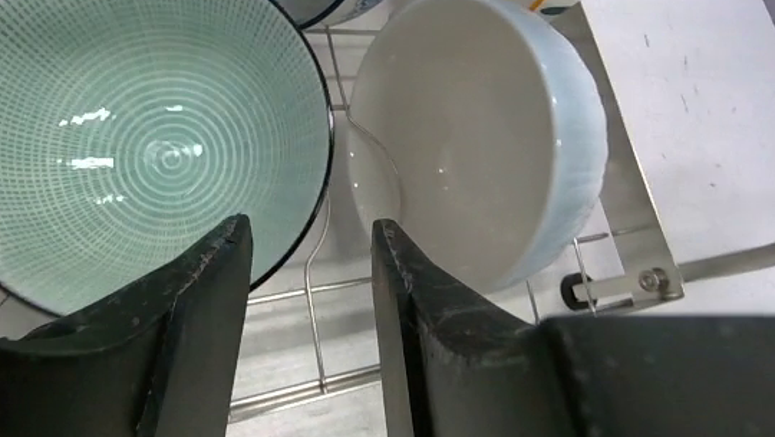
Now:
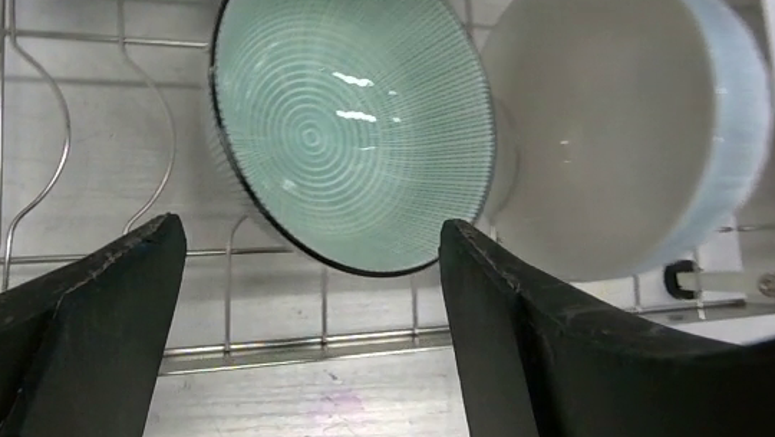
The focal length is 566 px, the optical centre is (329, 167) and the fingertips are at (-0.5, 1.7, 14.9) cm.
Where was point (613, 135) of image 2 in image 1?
[479, 156]
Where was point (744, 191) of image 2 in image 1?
[594, 187]
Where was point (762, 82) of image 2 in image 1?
[588, 86]
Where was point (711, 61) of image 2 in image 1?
[542, 74]
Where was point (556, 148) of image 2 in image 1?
[434, 178]
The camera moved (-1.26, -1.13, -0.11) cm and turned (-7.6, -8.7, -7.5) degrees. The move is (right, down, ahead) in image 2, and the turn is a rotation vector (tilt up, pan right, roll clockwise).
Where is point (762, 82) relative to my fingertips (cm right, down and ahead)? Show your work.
Same point in image 1: (588, 86)
Lens distortion: small
Without the rotation = (588, 86) rotated by (7.6, 8.7, 7.5) degrees = (724, 42)
Shift in y = 42 - 82 = -40 px
Pixels from centre = 42 - 167 = -125 px
Depth = (focal length · move down - pixels from centre · move ahead) / shift = (566 · (-1.13) - (-125) · (-0.11)) / (-40) = (-639.58 - 13.75) / (-40) = -653.33 / (-40) = 16.3 cm
Right of the camera ≈ 12.7 cm
Down from the camera ≈ -2.5 cm
From the fingertips = (right, down, depth) - fingertips = (12.7, -2.5, 16.3) - (-0.5, 1.7, 14.9) = (13.2, -4.2, 1.4) cm
Between the fingers? no
